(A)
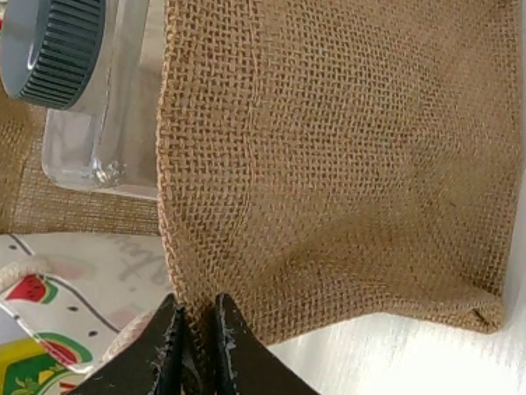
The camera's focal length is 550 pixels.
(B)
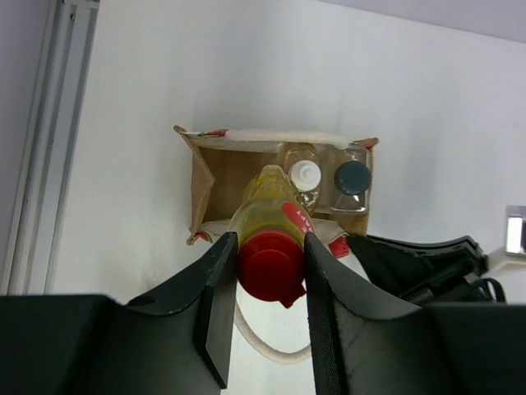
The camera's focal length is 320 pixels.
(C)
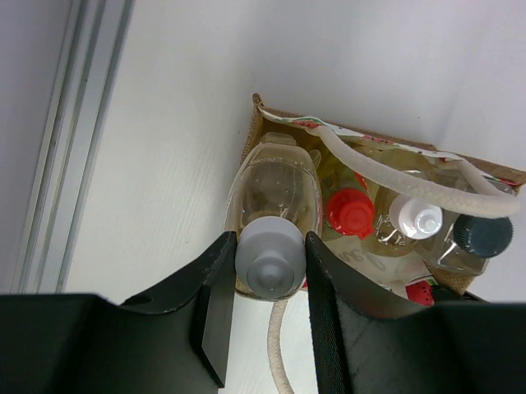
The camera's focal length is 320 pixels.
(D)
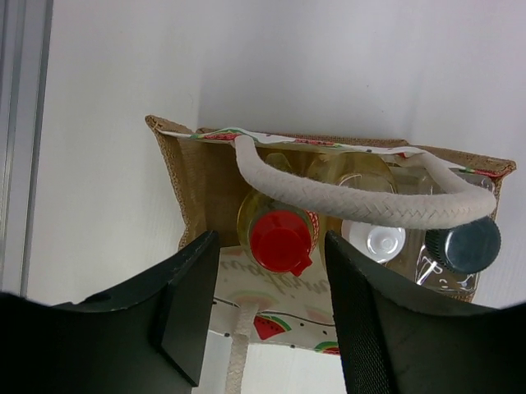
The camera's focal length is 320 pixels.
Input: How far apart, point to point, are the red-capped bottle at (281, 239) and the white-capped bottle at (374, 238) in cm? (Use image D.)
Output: about 5 cm
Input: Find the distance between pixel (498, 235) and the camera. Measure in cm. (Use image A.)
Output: about 21 cm
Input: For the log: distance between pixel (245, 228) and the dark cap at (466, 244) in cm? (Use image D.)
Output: about 12 cm
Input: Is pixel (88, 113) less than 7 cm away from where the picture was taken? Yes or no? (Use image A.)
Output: no
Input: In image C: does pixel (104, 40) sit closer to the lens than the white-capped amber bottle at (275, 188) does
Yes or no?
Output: no
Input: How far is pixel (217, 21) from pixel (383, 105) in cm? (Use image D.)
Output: about 19 cm
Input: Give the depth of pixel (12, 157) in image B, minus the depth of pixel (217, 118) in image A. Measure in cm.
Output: 33 cm
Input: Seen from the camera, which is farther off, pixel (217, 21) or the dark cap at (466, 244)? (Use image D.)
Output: pixel (217, 21)
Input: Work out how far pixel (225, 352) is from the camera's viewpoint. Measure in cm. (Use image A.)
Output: about 10 cm
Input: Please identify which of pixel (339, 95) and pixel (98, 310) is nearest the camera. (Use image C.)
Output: pixel (98, 310)
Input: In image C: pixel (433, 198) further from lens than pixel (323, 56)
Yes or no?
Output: no
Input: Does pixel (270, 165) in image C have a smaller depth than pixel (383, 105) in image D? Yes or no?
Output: yes
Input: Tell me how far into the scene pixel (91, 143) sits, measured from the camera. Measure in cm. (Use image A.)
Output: about 13 cm
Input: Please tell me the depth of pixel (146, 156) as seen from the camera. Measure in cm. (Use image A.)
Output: about 13 cm
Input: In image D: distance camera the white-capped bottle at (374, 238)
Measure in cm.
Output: about 16 cm
